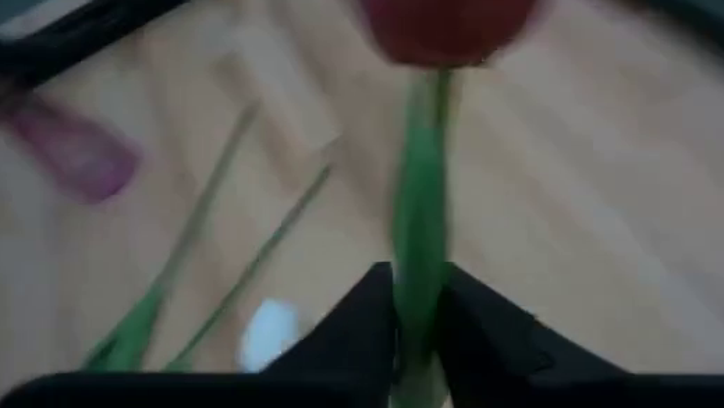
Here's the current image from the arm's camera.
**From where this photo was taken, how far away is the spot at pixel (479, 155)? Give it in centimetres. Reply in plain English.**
The spot at pixel (479, 155) sits 32 centimetres from the camera.

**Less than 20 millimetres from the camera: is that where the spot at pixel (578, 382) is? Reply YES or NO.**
NO

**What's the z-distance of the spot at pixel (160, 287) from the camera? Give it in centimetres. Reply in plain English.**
Relative to the camera, the spot at pixel (160, 287) sits at a depth of 35 centimetres.

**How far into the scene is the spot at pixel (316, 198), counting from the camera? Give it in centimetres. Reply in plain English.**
Along the camera's viewing axis, the spot at pixel (316, 198) is 35 centimetres out.

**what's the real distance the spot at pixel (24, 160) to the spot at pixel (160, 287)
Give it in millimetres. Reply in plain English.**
The spot at pixel (160, 287) lies at a distance from the spot at pixel (24, 160) of about 255 millimetres.

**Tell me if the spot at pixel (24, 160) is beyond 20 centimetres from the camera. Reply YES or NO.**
YES

